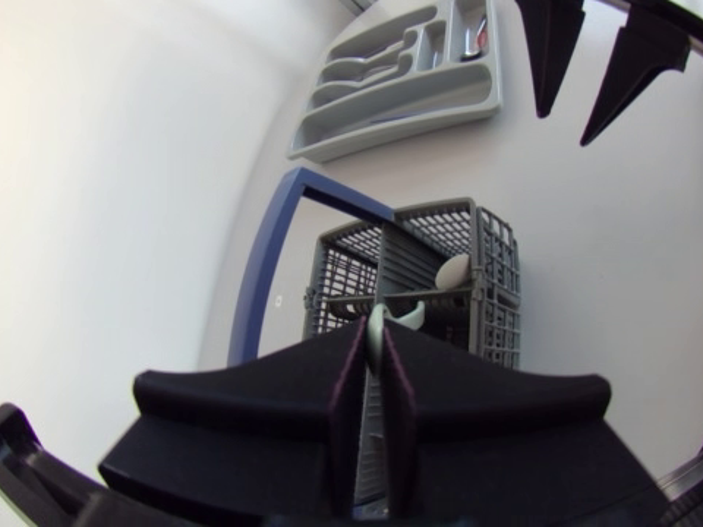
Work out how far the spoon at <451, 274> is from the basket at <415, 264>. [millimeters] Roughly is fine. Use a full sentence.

A straight line from the spoon at <451, 274> to the basket at <415, 264> would be 79 mm long.

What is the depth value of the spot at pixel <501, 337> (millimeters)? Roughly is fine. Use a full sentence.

The depth at the spot at pixel <501, 337> is 200 mm.

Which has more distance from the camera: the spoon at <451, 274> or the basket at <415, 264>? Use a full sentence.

Measured from the camera, the farther of the basket at <415, 264> and the spoon at <451, 274> is the basket.

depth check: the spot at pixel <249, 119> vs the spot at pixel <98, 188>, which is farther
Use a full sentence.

Of the spot at pixel <249, 119> and the spot at pixel <98, 188>, the more distant from the viewpoint is the spot at pixel <249, 119>.

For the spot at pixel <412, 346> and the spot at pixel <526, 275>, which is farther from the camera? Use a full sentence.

From the camera's viewpoint, the farther of the spot at pixel <412, 346> and the spot at pixel <526, 275> is the spot at pixel <526, 275>.

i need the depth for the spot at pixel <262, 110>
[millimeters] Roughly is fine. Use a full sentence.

Measured from the camera, the spot at pixel <262, 110> is 784 mm away.

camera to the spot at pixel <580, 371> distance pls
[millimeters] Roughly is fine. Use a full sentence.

Along the camera's viewing axis, the spot at pixel <580, 371> is 213 mm out.

